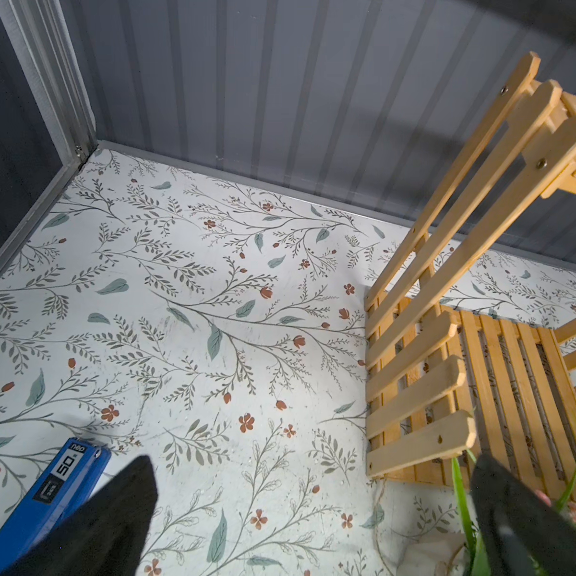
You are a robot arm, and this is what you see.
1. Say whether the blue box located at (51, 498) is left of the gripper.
yes
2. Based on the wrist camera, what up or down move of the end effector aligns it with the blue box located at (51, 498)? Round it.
6 in down
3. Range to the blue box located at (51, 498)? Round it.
9 in
